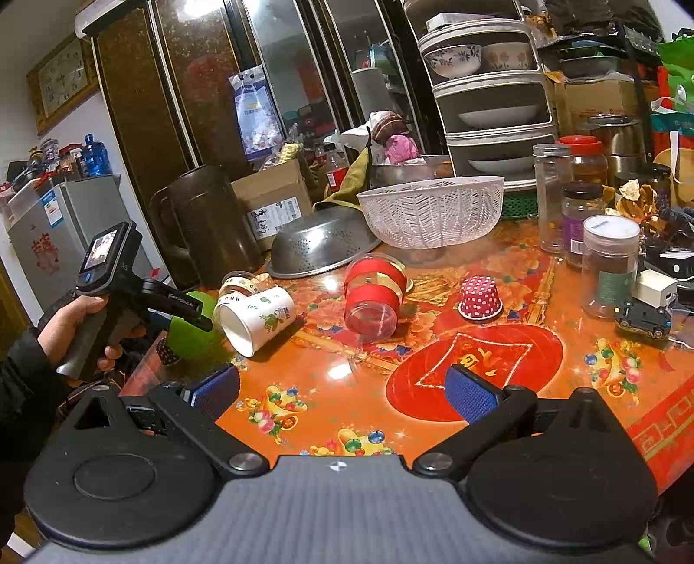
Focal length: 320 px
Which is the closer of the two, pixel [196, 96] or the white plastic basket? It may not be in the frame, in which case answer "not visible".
Pretty sure it's the white plastic basket.

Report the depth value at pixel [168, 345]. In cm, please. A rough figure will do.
Roughly 40 cm from the viewpoint.

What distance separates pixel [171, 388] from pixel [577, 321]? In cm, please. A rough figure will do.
They're about 33 cm apart.

